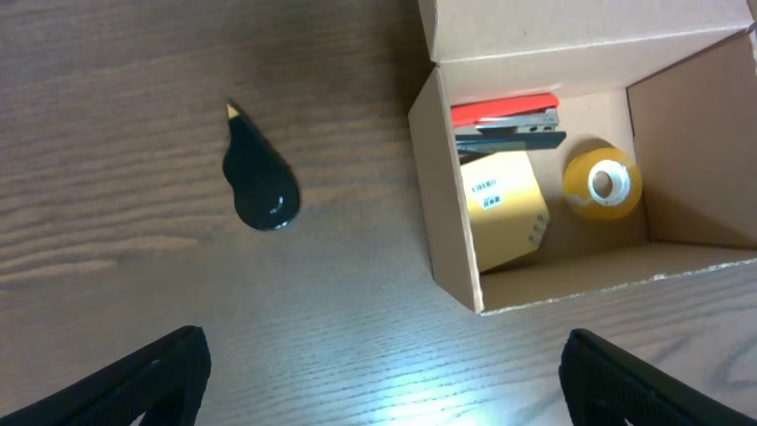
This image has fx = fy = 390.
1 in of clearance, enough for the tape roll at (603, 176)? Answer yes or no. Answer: no
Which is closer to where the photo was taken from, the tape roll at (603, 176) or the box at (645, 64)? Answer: box
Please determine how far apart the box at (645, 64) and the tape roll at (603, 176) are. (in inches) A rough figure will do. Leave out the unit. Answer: 3
